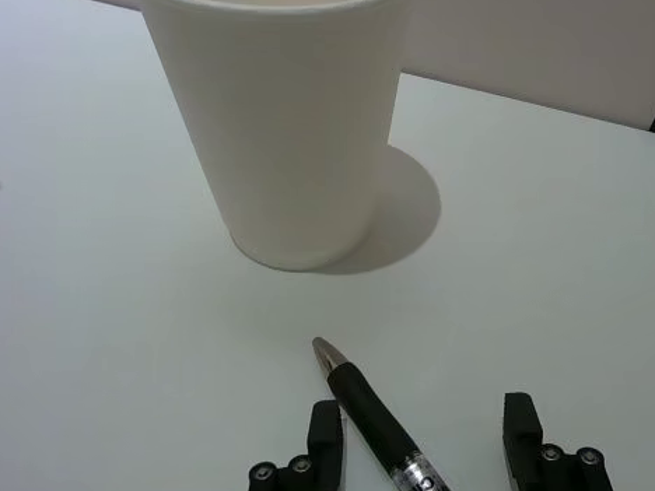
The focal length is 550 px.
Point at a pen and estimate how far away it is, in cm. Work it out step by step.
Location: (419, 481)
Edge pixels: (371, 449), (401, 427)
Span in the image = √((401 - 371)² + (449 - 427)²) = 37 px
Real span ≈ 1.2 cm
Depth = focal length · real span / span in the image = 550 · 1.2 / 37 = 17.8 cm
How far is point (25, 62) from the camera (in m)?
0.311
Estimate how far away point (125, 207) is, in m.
0.252
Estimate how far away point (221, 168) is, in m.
0.194
